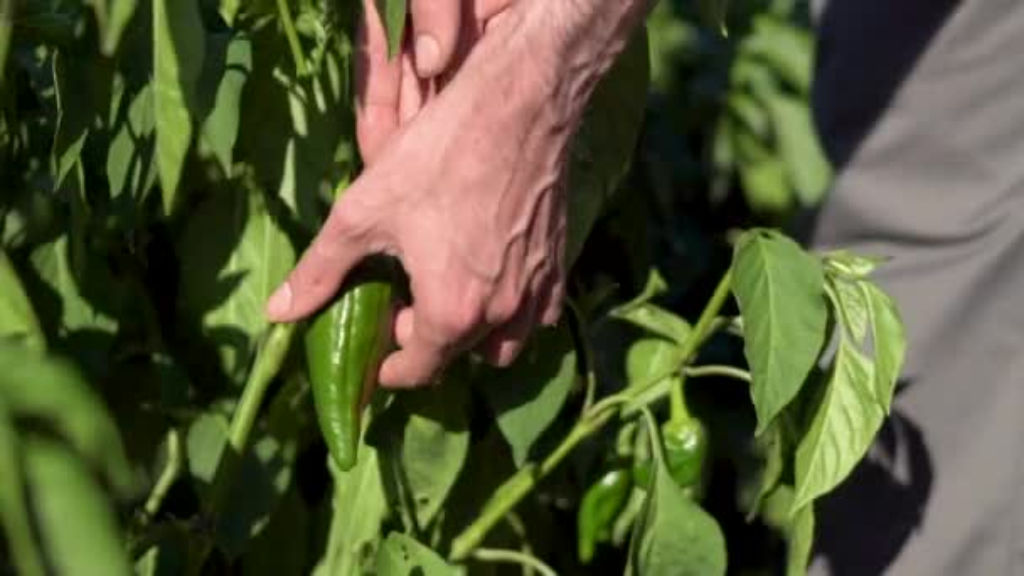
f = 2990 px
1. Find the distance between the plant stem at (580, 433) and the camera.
Approximately 132.8 cm.
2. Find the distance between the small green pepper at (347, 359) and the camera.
Approximately 122.5 cm.
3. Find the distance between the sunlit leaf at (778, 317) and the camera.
Approximately 122.9 cm.
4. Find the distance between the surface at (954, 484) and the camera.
Approximately 148.3 cm.
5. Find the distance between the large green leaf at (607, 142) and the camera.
Approximately 130.7 cm.
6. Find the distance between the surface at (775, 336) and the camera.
Approximately 122.7 cm.
